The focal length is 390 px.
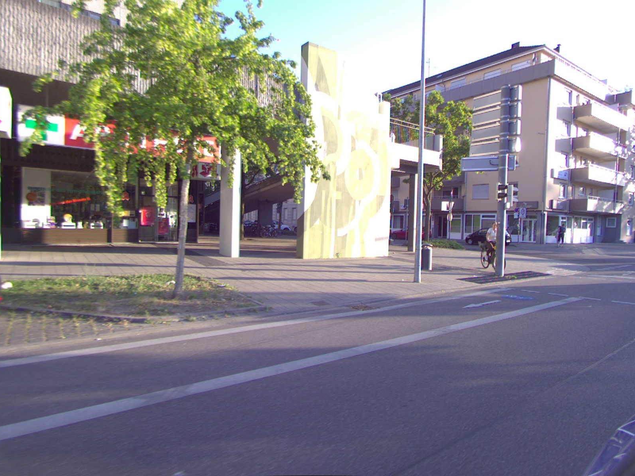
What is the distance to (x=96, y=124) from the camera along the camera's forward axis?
5630 mm

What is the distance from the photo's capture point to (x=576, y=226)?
37.8 meters

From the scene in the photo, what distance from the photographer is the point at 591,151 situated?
127 ft

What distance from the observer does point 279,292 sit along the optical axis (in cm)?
872

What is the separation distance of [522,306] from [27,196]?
17.7 m

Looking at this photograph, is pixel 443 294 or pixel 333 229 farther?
pixel 333 229

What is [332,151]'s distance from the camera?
1615 cm

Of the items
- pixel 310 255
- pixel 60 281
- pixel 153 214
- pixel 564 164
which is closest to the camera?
pixel 60 281

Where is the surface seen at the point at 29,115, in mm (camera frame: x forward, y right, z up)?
(5726, -4227, 1728)

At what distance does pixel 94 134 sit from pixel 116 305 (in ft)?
9.36

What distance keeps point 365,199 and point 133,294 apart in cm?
1144

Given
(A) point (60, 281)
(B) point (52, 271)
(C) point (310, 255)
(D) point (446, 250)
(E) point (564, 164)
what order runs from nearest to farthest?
(A) point (60, 281) → (B) point (52, 271) → (C) point (310, 255) → (D) point (446, 250) → (E) point (564, 164)

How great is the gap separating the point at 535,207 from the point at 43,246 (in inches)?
1410

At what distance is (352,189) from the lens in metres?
16.8

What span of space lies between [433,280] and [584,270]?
328 inches

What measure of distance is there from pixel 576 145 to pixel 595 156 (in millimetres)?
4840

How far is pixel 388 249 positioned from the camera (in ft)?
66.4

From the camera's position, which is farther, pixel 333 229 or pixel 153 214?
pixel 153 214

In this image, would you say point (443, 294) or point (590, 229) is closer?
point (443, 294)

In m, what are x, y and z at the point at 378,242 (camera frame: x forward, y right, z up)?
(17.90, 2.76, -0.20)

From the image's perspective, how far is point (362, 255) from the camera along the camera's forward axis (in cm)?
1727

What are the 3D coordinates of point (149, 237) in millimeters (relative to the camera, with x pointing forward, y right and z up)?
(22052, -9427, 63)

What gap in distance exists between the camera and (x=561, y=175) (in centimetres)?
3510
